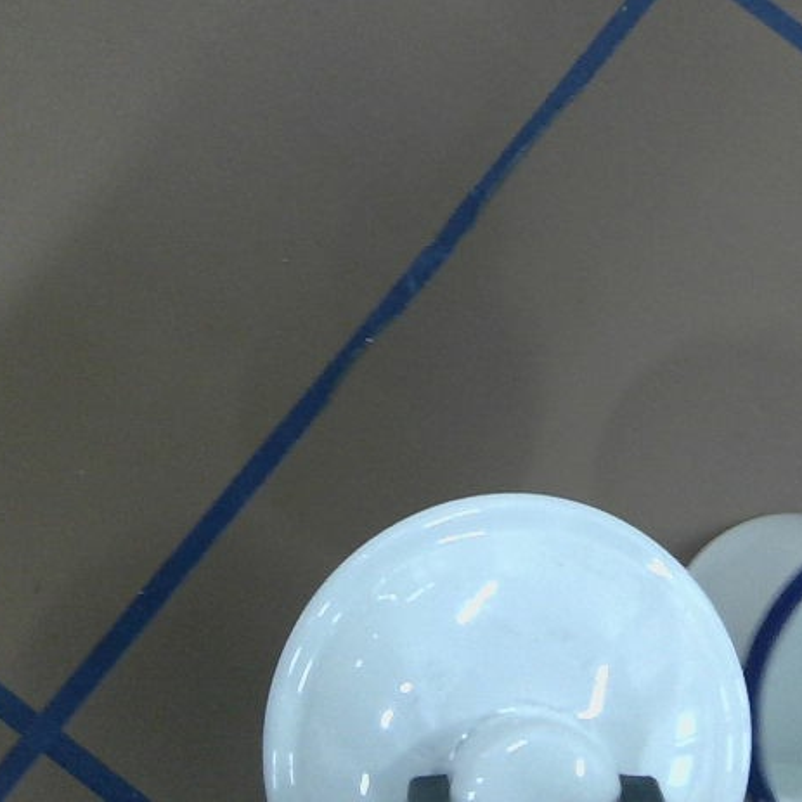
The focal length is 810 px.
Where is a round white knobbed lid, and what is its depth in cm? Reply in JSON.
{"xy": [513, 646], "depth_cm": 17.2}
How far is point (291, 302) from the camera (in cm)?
31.7
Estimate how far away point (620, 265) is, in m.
0.326
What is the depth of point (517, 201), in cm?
32.6
